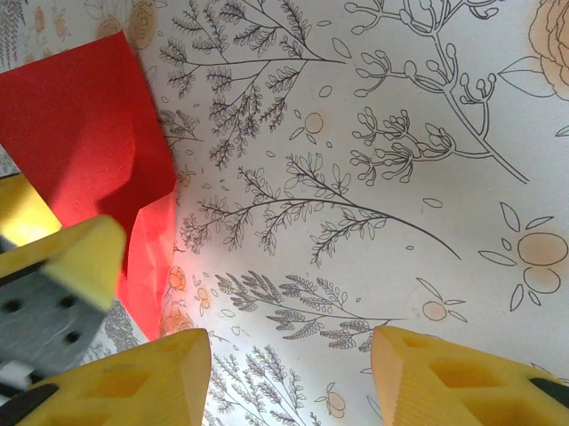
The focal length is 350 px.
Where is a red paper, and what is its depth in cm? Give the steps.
Pixel: (82, 133)
Endpoints: (55, 213), (174, 173)
Span in the image = sqrt((174 - 55)^2 + (213 - 173)^2) = 126 px
True span: about 6.9 cm
Depth = focal length * true span / span in the image = 350 * 6.9 / 126 = 19.2 cm
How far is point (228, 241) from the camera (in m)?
0.196
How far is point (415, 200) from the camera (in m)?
0.129
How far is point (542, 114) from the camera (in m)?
0.102
